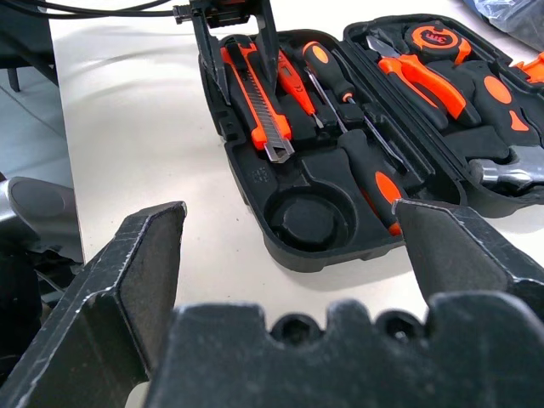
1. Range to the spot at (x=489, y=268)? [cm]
6.3 cm.
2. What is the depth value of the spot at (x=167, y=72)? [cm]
32.3 cm.
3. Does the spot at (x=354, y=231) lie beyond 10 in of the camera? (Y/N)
N.
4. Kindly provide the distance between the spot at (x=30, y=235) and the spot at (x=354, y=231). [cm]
34.2 cm.
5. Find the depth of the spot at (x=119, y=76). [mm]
317 mm.
